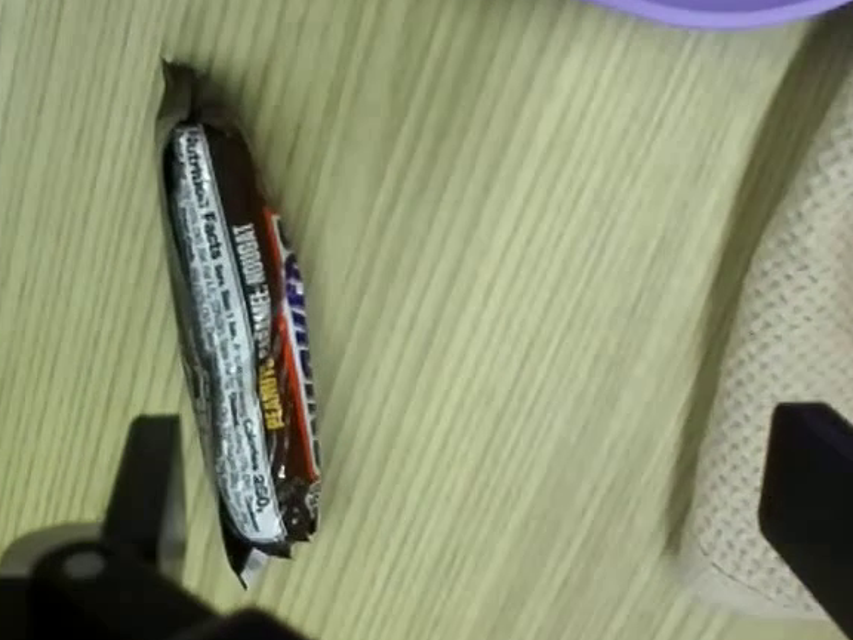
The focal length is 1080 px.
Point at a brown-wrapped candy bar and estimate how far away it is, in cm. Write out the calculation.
Pixel: (233, 258)
Opposite edges: (211, 91), (274, 556)
Span in pixels = √((274 − 211)² + (556 − 91)²) = 469 px
True span ≈ 12.4 cm
Depth = focal length × true span ÷ span in pixels = 1080 × 12.4 ÷ 469 = 28.6 cm
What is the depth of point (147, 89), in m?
0.28
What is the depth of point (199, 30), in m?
0.28
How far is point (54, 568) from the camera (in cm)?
11.0
